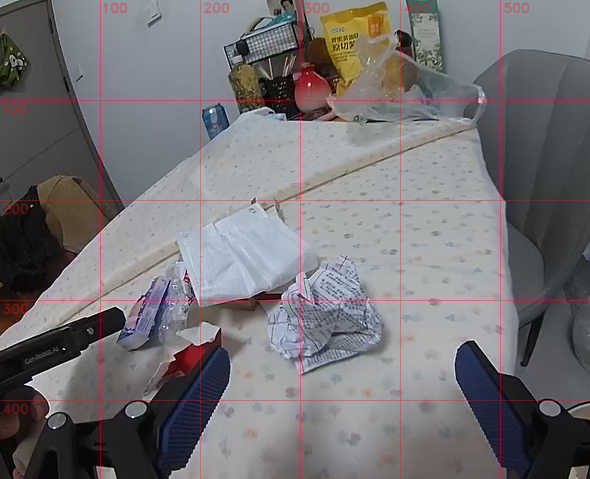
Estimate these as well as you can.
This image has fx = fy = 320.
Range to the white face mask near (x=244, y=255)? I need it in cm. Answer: 26cm
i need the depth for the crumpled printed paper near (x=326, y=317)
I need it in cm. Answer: 18cm
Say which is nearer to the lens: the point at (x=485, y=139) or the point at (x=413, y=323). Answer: the point at (x=413, y=323)
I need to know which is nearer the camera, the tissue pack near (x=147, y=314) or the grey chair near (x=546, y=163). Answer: the tissue pack
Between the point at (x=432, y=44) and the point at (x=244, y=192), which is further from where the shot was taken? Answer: the point at (x=432, y=44)
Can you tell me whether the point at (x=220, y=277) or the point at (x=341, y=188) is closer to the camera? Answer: the point at (x=220, y=277)
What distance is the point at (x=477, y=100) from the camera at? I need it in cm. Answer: 39cm
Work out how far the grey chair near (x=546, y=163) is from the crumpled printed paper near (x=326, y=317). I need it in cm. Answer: 68cm
